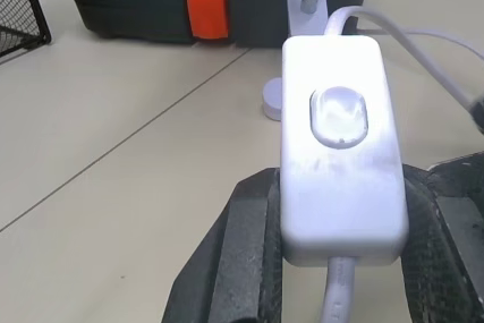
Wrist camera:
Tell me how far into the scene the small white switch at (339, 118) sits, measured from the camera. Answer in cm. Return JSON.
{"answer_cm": 8.6}

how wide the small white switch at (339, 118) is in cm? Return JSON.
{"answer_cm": 1.1}

